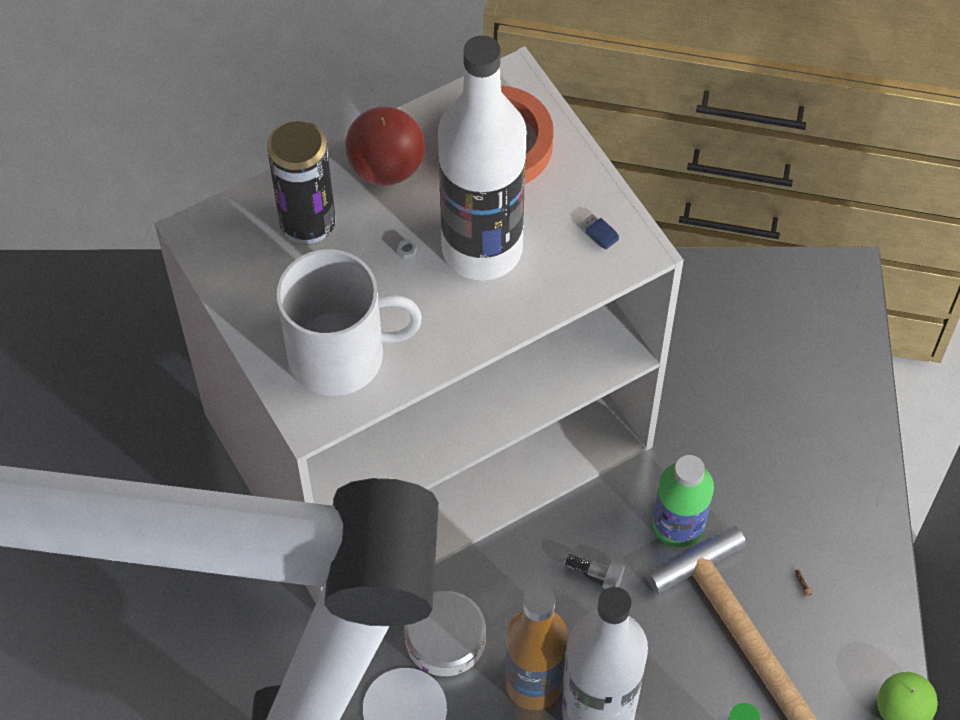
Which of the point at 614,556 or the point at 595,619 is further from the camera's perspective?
the point at 614,556

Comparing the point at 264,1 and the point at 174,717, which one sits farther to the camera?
the point at 264,1

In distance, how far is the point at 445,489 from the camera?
2.226 m

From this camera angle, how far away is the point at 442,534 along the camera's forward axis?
2200 millimetres

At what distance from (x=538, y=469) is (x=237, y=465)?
0.329 metres

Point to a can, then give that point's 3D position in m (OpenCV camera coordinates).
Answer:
(301, 181), at (-0.159, -0.159, 1.818)

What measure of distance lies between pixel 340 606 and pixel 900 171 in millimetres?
1641

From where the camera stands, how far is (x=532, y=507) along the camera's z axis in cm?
221.5

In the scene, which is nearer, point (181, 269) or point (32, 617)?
point (181, 269)

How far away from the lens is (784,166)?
2944 millimetres

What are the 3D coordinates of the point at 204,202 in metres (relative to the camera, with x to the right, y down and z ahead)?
(-0.262, -0.150, 1.939)

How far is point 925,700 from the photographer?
2.065 m

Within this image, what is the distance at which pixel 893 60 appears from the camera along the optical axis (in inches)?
108.50

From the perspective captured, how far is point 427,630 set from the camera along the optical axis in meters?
2.120

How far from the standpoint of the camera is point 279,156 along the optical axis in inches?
70.98

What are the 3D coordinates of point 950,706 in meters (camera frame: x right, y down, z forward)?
(0.677, 0.498, 2.936)

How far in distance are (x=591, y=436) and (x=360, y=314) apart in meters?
0.472

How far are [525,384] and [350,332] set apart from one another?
35.8 centimetres
